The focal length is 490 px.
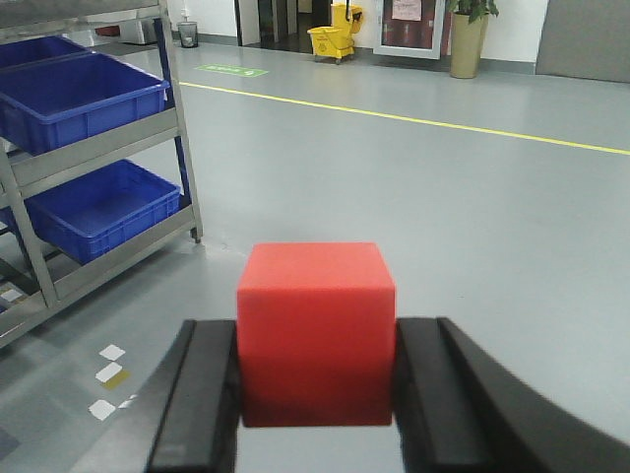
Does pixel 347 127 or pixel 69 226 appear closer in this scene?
pixel 69 226

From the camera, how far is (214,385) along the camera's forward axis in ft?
0.30

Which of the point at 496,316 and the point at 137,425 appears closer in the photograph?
the point at 137,425

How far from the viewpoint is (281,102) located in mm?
3711

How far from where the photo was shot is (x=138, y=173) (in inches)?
74.56

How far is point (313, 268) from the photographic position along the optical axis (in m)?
0.12

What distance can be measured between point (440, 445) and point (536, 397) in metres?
0.02

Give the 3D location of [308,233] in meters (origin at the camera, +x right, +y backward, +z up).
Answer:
(-0.024, -2.041, -0.049)

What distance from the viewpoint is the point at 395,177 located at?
2481mm

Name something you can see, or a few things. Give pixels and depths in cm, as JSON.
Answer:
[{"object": "red block", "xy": [315, 324], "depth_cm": 14.0}]

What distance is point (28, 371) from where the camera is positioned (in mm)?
1423

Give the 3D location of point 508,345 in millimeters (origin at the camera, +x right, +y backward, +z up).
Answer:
(573, -1456, -367)

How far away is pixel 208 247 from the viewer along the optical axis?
6.452ft

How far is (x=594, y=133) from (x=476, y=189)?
3.676ft

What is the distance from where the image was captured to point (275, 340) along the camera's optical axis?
13.0cm

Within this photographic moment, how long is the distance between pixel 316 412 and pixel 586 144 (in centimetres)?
311.7

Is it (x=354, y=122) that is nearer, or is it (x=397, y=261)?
(x=397, y=261)

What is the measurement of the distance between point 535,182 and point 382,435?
164.8 centimetres
